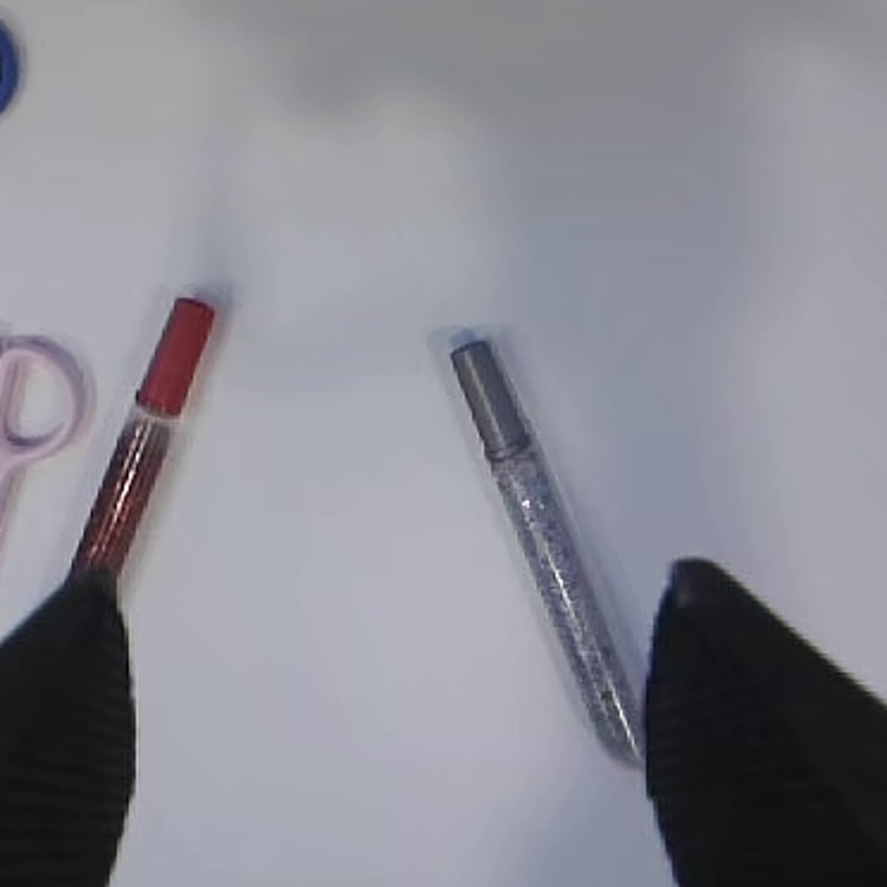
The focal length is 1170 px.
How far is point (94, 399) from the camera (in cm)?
34.5
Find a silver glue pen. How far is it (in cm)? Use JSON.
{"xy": [518, 468], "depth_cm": 32.4}
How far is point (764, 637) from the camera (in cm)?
10.0
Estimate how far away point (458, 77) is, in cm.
32.6
